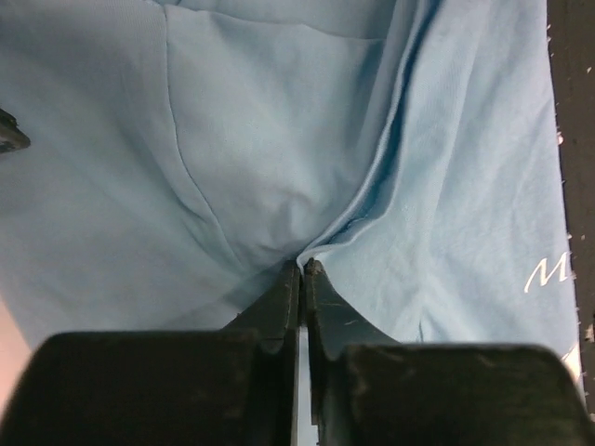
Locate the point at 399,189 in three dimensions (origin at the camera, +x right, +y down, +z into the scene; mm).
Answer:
(38, -14, 142)

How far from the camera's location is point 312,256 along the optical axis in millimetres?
141

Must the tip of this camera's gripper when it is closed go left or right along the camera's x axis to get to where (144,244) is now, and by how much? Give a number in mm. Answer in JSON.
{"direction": "left", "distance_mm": 59}

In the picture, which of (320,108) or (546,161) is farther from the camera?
(546,161)

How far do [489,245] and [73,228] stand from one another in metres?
0.169

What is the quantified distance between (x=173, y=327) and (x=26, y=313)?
0.052 metres

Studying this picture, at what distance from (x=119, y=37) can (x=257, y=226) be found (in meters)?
0.077

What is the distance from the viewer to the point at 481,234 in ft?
0.526

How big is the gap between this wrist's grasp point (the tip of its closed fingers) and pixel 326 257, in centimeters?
1.2

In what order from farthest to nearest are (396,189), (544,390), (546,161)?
(546,161) > (396,189) > (544,390)

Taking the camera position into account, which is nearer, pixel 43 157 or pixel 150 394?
pixel 150 394

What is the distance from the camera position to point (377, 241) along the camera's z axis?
145 millimetres

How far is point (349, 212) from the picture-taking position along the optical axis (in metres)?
0.140

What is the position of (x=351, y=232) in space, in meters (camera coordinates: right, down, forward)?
(0.019, 0.004, 0.142)

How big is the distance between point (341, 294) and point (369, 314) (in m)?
0.016

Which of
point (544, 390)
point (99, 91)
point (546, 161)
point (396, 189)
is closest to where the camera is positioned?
point (544, 390)

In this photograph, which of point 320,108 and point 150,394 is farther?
point 320,108

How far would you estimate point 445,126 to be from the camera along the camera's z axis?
143 millimetres

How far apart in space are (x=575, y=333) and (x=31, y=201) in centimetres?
25.9

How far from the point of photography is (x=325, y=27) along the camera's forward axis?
5.19 inches

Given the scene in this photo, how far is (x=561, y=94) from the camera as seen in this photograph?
0.162 m

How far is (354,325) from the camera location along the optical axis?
82mm

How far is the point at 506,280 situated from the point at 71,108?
192 millimetres

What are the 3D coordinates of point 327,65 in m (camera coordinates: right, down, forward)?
(0.009, -0.058, 0.134)

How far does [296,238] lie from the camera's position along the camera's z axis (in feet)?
0.456

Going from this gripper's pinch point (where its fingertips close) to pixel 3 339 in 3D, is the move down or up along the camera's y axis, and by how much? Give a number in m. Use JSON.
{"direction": "down", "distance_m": 0.024}

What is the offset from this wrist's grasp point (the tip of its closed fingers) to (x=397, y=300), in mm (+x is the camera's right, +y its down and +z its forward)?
(39, 13, 4)
